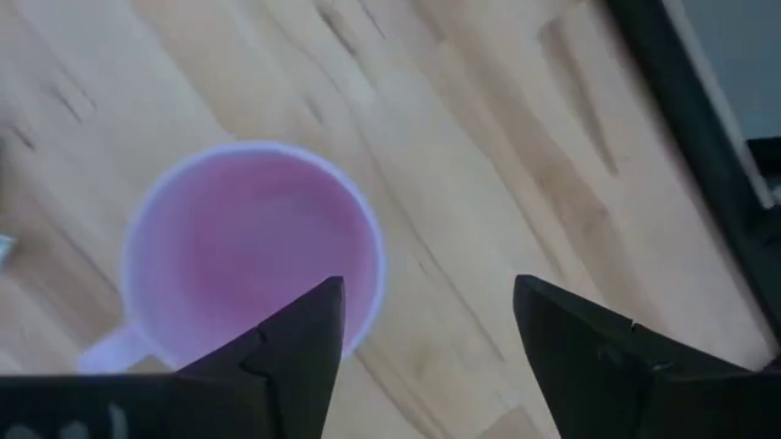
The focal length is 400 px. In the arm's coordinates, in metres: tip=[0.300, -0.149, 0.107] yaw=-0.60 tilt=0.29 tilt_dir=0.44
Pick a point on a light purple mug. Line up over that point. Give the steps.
Light purple mug: pixel (253, 224)
Where the gripper would land: (377, 229)
Gap right in the picture ~ -0.069 m
Gap up in the picture ~ 0.004 m
Picture right, in the arm's axes = (cos(yaw), sin(yaw)) = (cos(-0.60), sin(-0.60)) = (0.825, -0.565)
Picture up, in the arm's axes = (-sin(yaw), cos(yaw)) = (0.565, 0.825)
Move = gap right * picture right + gap up * picture up = -0.069 * (0.825, -0.565) + 0.004 * (0.565, 0.825) = (-0.055, 0.042) m
Goal = tip + move = (0.300, -0.149) + (-0.055, 0.042) = (0.245, -0.107) m
Distance to move = sqrt((-0.055)**2 + 0.042**2) = 0.069 m
Lined up before the move (within 0.02 m)? 0.069 >= 0.02, so no
